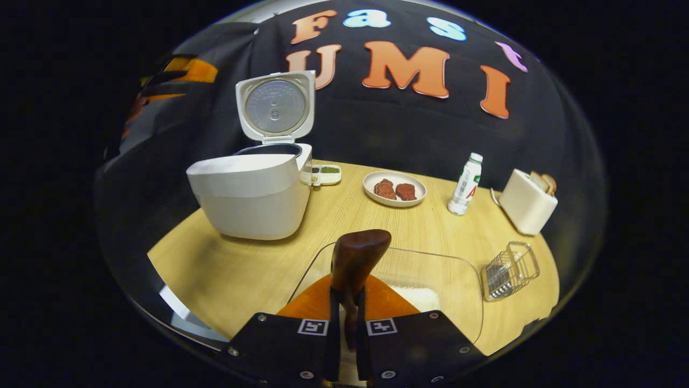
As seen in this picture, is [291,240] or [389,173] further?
[389,173]

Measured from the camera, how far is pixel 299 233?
1.198ft

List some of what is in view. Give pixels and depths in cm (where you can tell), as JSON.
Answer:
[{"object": "white bottle", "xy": [466, 184], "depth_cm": 38.7}, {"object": "light wood-grain table", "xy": [247, 270], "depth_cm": 25.8}, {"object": "pale plate", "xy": [394, 189], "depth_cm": 56.3}, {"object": "clear container", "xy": [451, 281]}, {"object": "cream toaster", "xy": [526, 201]}, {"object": "white rice cooker", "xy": [252, 196], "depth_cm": 24.2}]

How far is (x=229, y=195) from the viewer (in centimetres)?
23.5

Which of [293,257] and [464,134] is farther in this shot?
[464,134]

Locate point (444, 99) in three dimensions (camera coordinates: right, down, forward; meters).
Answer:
(0.411, -0.460, 0.520)

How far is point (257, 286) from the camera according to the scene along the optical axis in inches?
9.05

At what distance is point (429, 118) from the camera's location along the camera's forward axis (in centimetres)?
59.4

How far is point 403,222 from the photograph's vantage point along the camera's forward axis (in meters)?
0.411

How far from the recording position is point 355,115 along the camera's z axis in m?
0.697

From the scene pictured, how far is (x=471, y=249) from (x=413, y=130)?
57.6 cm

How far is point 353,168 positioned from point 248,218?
539mm

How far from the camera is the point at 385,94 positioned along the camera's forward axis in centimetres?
59.3

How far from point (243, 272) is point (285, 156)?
0.817ft

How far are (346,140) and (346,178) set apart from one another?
264 millimetres

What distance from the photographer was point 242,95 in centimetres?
33.5

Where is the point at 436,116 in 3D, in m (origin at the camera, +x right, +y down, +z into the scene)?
(0.379, -0.387, 0.577)

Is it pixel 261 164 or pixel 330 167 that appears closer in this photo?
pixel 261 164
